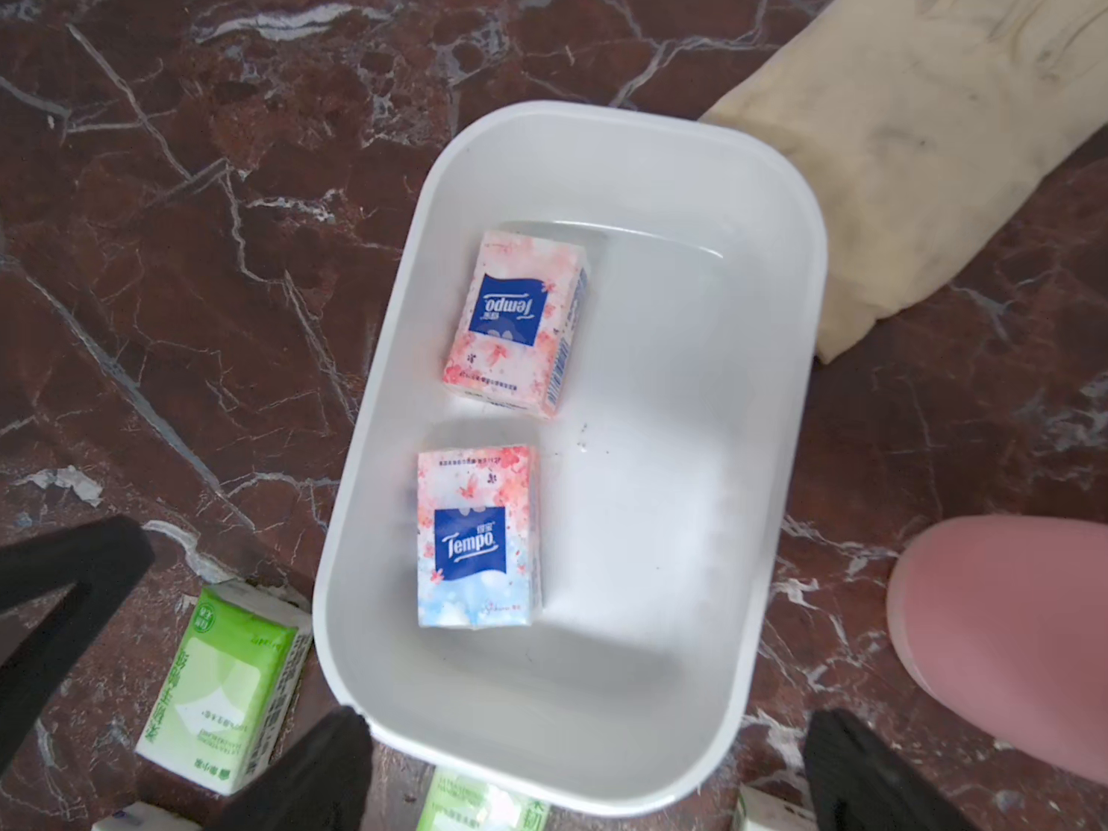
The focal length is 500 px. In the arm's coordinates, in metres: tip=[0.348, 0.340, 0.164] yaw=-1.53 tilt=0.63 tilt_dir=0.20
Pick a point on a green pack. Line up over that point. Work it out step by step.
Green pack: at (481, 826)
Going straight down, the gripper lands at: (625, 604)
Offset right in the picture ≈ -0.059 m
Offset up in the picture ≈ -0.083 m
Picture right, in the arm's axes = (cos(yaw), sin(yaw)) = (cos(-1.53), sin(-1.53)) = (0.041, -0.999)
Picture up, in the arm's axes = (-sin(yaw), cos(yaw)) = (0.999, 0.041)
Move = offset right × picture right + offset up × picture up = -0.059 × (0.041, -0.999) + (-0.083) × (0.999, 0.041) = (-0.085, 0.056) m
New position = tip + move = (0.348, 0.340) + (-0.085, 0.056) = (0.263, 0.396) m
Distance to move = √((-0.085)² + 0.056²) = 0.102 m
Lined up before the move (within 0.02 m)? 0.102 ≥ 0.02, so no
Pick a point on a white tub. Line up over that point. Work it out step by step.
White tub: at (586, 709)
Going straight down, the gripper lands at: (625, 604)
Offset right in the picture ≈ -0.018 m
Offset up in the picture ≈ -0.042 m
Picture right, in the arm's axes = (cos(yaw), sin(yaw)) = (cos(-1.53), sin(-1.53)) = (0.041, -0.999)
Picture up, in the arm's axes = (-sin(yaw), cos(yaw)) = (0.999, 0.041)
Move = offset right × picture right + offset up × picture up = -0.018 × (0.041, -0.999) + (-0.042) × (0.999, 0.041) = (-0.043, 0.016) m
New position = tip + move = (0.348, 0.340) + (-0.043, 0.016) = (0.305, 0.356) m
Distance to move = √((-0.043)² + 0.016²) = 0.046 m
Lined up before the move (within 0.02 m)? 0.046 ≥ 0.02, so no
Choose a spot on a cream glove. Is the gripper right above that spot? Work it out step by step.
Cream glove: at (929, 96)
Going straight down, the gripper lands at: (625, 604)
Offset right in the picture ≈ 0.156 m
Offset up in the picture ≈ 0.235 m
Picture right, in the arm's axes = (cos(yaw), sin(yaw)) = (cos(-1.53), sin(-1.53)) = (0.041, -0.999)
Picture up, in the arm's axes = (-sin(yaw), cos(yaw)) = (0.999, 0.041)
Move = offset right × picture right + offset up × picture up = 0.156 × (0.041, -0.999) + 0.235 × (0.999, 0.041) = (0.241, -0.146) m
New position = tip + move = (0.348, 0.340) + (0.241, -0.146) = (0.589, 0.194) m
Distance to move = √(0.241² + (-0.146)²) = 0.282 m
Lined up (within 0.02 m)? 0.282 ≥ 0.02, so no
